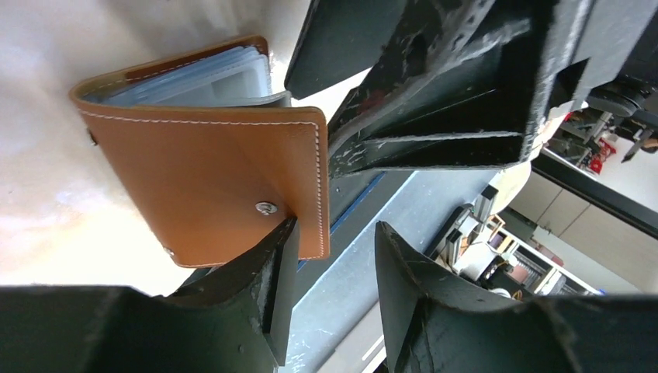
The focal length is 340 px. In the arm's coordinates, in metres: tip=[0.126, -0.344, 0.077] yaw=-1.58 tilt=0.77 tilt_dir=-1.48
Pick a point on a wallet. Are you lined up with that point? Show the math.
Wallet: pixel (216, 151)
Spot straight below the gripper: (331, 228)
Error right in the image ≈ -0.030 m
Error up in the image ≈ 0.048 m
Image right, in the arm's axes = (cos(yaw), sin(yaw)) = (cos(-1.58), sin(-1.58)) = (-0.009, -1.000)
Image up, in the arm's axes = (-sin(yaw), cos(yaw)) = (1.000, -0.009)
Move = error right × image right + error up × image up = -0.030 × (-0.009, -1.000) + 0.048 × (1.000, -0.009) = (0.048, 0.030) m
New position = tip + move = (0.126, -0.344) + (0.048, 0.030) = (0.174, -0.314) m
Distance to move = √(0.048² + 0.030²) = 0.057 m
Lined up (within 0.02 m)? 0.057 ≥ 0.02, so no
